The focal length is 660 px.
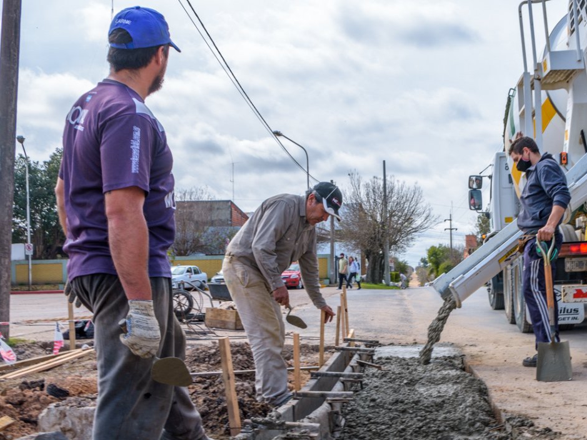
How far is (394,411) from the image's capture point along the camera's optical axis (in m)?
4.73

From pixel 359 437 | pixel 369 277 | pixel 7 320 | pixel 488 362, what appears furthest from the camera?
pixel 369 277

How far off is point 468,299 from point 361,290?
10823mm

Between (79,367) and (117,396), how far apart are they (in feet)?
17.1

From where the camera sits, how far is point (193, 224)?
178ft

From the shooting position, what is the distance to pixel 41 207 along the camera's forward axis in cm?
4868

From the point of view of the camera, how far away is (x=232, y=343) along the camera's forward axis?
8.37 meters

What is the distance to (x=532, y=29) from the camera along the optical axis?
23.7 ft

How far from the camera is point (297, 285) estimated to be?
36.2 metres

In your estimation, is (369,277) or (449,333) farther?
(369,277)

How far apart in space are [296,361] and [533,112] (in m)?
4.80

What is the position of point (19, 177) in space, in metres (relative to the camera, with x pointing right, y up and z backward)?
(-19.80, 3.05, -47.76)

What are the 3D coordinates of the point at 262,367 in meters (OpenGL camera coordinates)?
(-0.23, -1.09, -4.87)

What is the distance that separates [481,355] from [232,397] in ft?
12.7

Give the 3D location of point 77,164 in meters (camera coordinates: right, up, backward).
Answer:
(-0.83, 0.22, -2.54)

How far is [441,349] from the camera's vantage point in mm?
7662

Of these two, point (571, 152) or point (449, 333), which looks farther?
point (449, 333)

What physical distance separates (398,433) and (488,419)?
65 cm

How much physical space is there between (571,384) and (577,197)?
5.90ft

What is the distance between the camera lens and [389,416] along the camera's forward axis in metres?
4.64

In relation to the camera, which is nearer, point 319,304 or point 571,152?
point 319,304

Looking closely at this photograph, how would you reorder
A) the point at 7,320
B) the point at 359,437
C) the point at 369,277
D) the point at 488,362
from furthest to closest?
the point at 369,277
the point at 7,320
the point at 488,362
the point at 359,437

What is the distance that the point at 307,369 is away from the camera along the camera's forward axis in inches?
260
